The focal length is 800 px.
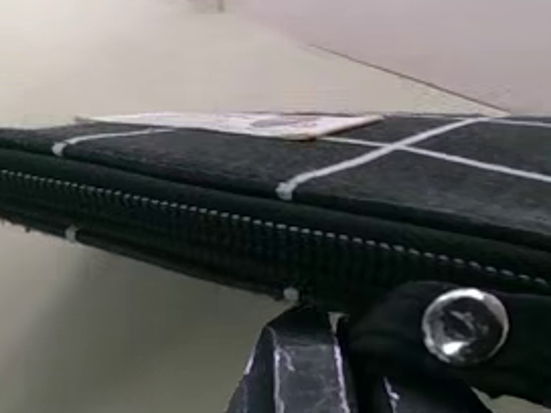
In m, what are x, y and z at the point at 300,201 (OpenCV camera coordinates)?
(0.003, 0.000, 0.091)

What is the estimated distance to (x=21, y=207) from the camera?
0.382ft

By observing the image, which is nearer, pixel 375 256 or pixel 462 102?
pixel 375 256

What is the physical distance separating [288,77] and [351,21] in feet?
0.104

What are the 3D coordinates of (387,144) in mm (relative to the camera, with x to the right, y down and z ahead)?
(16, -9, 118)

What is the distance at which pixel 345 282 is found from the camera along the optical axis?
85mm

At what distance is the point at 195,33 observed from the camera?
1.051 feet

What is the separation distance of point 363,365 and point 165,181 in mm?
39

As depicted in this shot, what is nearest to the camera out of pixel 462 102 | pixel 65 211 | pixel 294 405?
pixel 294 405

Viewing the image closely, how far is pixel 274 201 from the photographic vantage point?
0.302 ft

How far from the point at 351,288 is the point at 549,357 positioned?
0.074ft

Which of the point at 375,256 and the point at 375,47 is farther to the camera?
the point at 375,47

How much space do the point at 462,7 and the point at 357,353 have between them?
21.4 centimetres

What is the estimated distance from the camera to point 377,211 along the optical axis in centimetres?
8.7

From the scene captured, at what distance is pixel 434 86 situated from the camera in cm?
24.8

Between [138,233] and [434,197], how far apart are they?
39mm

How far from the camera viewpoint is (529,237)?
0.257 feet

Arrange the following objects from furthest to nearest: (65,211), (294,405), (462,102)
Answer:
1. (462,102)
2. (65,211)
3. (294,405)

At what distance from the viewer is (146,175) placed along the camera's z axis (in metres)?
0.105

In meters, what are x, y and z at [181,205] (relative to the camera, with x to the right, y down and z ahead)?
(-0.012, 0.000, 0.099)

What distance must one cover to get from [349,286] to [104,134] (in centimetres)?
5.7

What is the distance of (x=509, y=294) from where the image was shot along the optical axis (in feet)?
0.236
